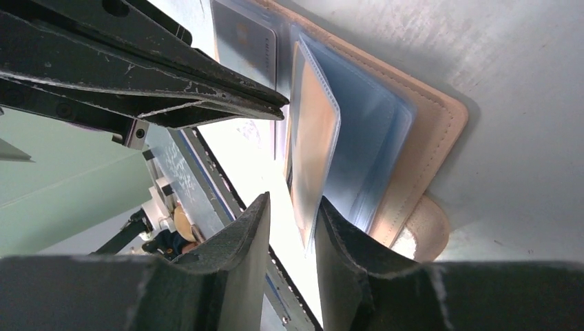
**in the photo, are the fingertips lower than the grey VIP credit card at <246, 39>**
Yes.

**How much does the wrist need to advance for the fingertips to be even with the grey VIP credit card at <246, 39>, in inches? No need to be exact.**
About 3 in.

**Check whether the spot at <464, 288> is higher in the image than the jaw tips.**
No.

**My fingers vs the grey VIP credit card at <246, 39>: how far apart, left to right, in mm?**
24 mm to the left.

